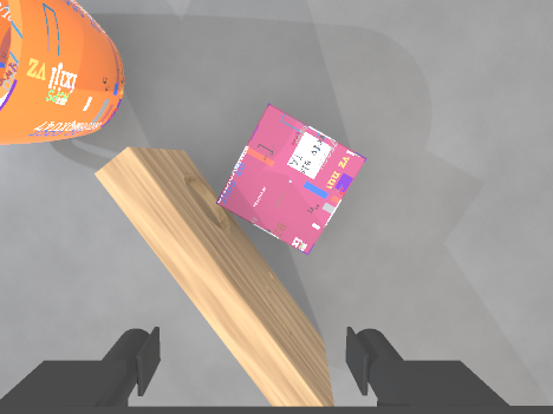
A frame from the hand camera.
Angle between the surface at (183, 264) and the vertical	90 degrees
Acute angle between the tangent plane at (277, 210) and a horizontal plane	0 degrees
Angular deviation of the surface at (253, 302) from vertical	1 degree
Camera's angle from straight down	8 degrees
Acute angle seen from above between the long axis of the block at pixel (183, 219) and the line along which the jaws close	54 degrees
